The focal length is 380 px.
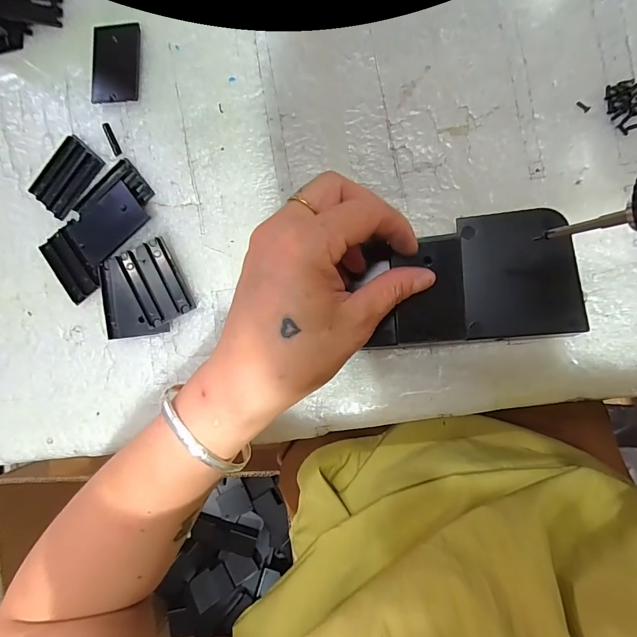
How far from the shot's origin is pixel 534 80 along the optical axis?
230 mm

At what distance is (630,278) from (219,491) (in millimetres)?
929

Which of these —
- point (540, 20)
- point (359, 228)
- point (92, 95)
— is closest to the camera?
point (359, 228)

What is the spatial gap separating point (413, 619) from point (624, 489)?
18.1cm

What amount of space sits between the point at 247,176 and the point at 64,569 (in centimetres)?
25.1

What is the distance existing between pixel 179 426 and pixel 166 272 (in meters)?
0.127

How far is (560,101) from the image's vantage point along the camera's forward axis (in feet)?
0.748

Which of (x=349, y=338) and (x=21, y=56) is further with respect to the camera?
(x=21, y=56)

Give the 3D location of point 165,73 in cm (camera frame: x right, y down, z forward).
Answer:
(-11.0, -17.6, 27.2)

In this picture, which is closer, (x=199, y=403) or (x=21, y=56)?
(x=199, y=403)

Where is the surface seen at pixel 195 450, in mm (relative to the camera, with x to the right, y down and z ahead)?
(-58, 62, 177)

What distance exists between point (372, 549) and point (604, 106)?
31.2cm

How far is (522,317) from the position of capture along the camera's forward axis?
218 mm

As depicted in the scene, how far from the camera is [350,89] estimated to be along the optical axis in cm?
24.8

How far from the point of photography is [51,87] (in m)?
0.288

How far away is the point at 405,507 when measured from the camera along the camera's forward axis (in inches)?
10.29

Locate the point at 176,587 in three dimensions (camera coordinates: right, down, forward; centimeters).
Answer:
(-36.2, 68.6, 96.3)

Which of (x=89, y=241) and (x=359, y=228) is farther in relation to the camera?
(x=89, y=241)

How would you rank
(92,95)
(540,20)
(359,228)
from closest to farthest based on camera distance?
(359,228) < (540,20) < (92,95)

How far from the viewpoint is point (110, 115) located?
0.278 m

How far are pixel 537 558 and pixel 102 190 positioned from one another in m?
0.336

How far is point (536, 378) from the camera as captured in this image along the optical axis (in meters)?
0.230

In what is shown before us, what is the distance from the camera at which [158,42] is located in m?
0.273
